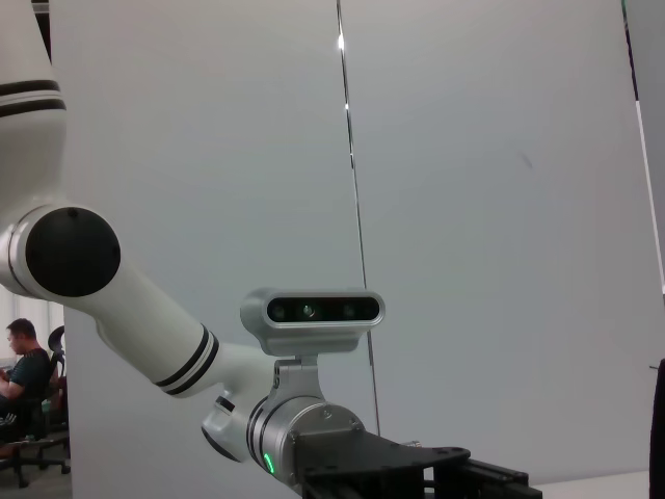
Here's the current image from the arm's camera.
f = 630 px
Query: depth from camera for the surface at (292, 114)
Result: Roughly 85.8 centimetres.
Query: Distance of the surface at (537, 351) from the lens?
Result: Close to 85.7 centimetres.
Query: What's the depth of the surface at (374, 37) in this frame?
Result: Estimated at 88.2 centimetres.
Query: What is the Euclidean distance between the surface at (292, 114) and the surface at (511, 379)?
Result: About 46.5 centimetres.
Query: Guess how far the surface at (614, 192) is from the lens.
Result: Maybe 88.8 centimetres.
